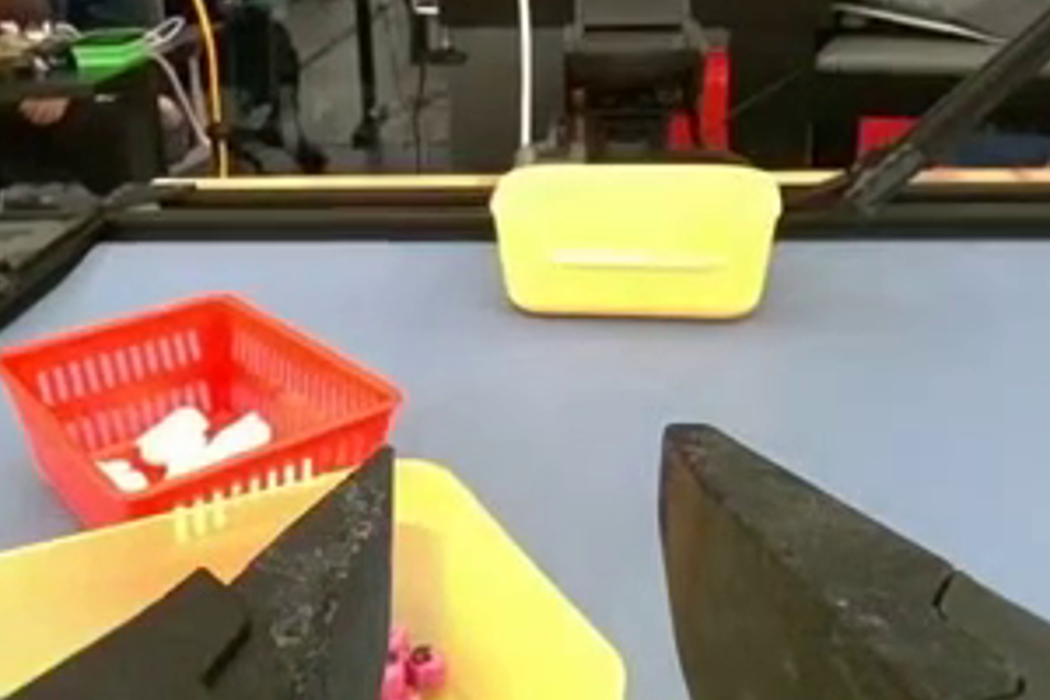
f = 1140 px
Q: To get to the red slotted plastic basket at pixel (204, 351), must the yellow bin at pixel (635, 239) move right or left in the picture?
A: left
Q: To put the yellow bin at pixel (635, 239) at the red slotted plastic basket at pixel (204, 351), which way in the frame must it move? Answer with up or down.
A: down
